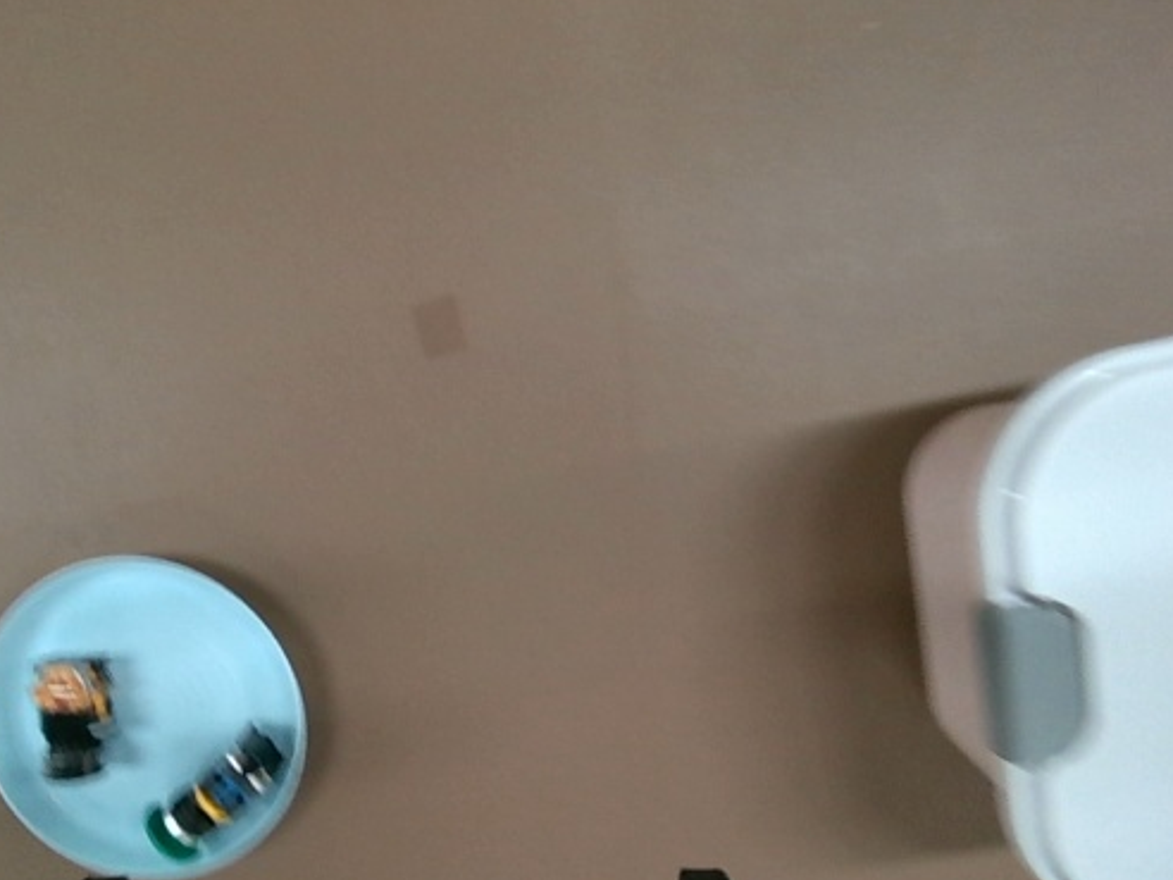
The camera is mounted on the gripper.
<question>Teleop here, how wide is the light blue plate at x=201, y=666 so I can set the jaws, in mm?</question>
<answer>189 millimeters</answer>
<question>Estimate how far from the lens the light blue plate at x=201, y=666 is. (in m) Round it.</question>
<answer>0.52 meters</answer>
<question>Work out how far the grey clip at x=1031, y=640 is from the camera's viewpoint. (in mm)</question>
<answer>352 millimeters</answer>
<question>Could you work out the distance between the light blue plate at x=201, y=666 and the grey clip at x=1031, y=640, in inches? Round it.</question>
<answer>16 inches</answer>
